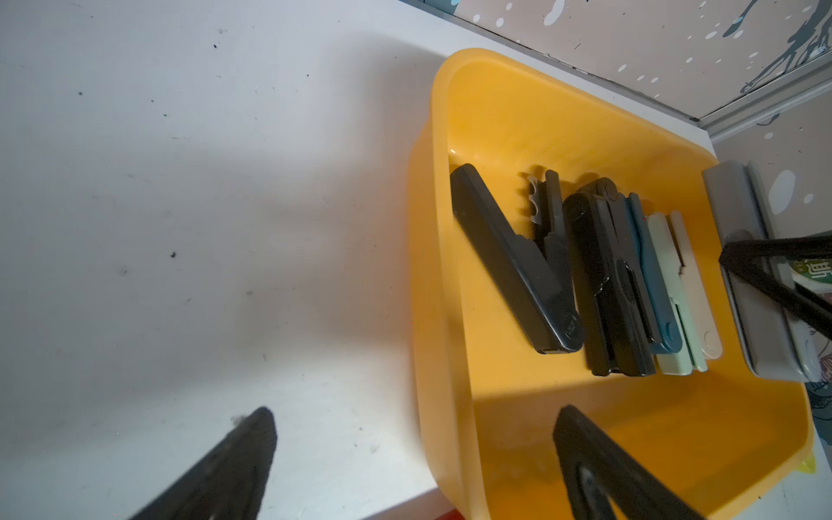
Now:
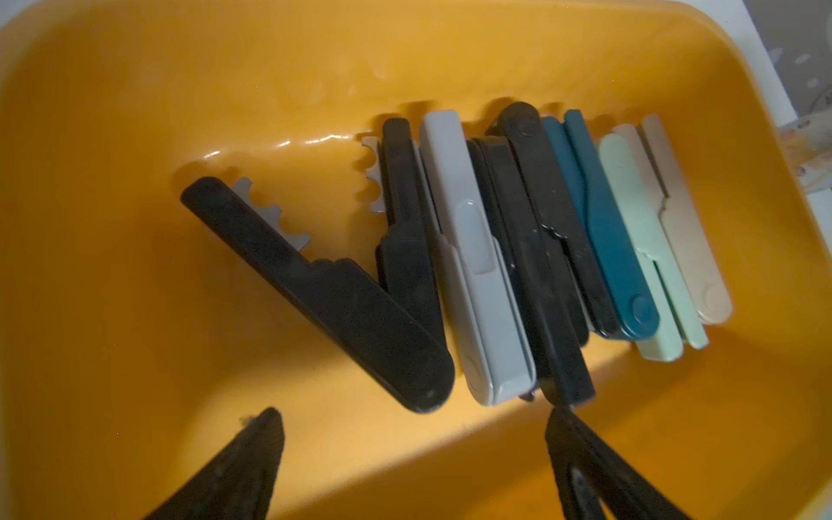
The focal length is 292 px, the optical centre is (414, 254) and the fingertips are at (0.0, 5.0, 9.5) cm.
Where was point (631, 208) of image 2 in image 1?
[665, 265]
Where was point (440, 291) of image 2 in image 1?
[572, 279]
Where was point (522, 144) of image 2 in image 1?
[611, 205]
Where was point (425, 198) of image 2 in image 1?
[564, 222]
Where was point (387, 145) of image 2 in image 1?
[547, 184]
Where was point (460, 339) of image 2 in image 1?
[583, 313]
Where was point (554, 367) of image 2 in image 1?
[632, 348]
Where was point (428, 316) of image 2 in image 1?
[569, 291]
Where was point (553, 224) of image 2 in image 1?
[626, 259]
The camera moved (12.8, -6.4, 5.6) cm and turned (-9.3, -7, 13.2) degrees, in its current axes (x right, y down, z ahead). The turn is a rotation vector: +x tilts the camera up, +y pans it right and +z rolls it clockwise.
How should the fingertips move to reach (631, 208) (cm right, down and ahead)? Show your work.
In image 1: (665, 265)
Lens distortion: small
Without the rotation = (665, 265) rotated by (9.3, 7, -13.2) degrees = (731, 145)
Parallax in x = 731 - 631 = 100 px
Pixels from centre = 731 - 414 = 317 px
Depth = (focal length × move right - pixels from centre × move ahead) / parallax = (292 × 12.8 - 317 × 5.6) / 100 = (3737.6 - 1775.2) / 100 = 1962.4 / 100 = 19.6 cm
Right of the camera ≈ 14.6 cm
Down from the camera ≈ -2.9 cm
From the fingertips = (right, down, depth) - fingertips = (14.6, -2.9, 19.6) - (0.0, 5.0, 9.5) = (14.6, -7.9, 10.1) cm
Is that point where the fingertips would close? no
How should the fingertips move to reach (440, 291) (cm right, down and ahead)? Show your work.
In image 1: (572, 279)
Lens distortion: small
Without the rotation = (572, 279) rotated by (9.3, 7, -13.2) degrees = (619, 187)
Parallax in x = 619 - 440 = 179 px
Pixels from centre = 619 - 414 = 205 px
Depth = (focal length × move right - pixels from centre × move ahead) / parallax = (292 × 12.8 - 205 × 5.6) / 179 = (3737.6 - 1148) / 179 = 2589.6 / 179 = 14.5 cm
Right of the camera = (x - centre x) × depth / focal length = (440 - 414) × 14.5 / 292 = 1.3 cm
Down from the camera = (y - centre y) × depth / focal length = (291 - 254) × 14.5 / 292 = 1.8 cm
From the fingertips = (right, down, depth) - fingertips = (1.3, 1.8, 14.5) - (0.0, 5.0, 9.5) = (1.3, -3.2, 5.0) cm
Is that point where the fingertips would close? no
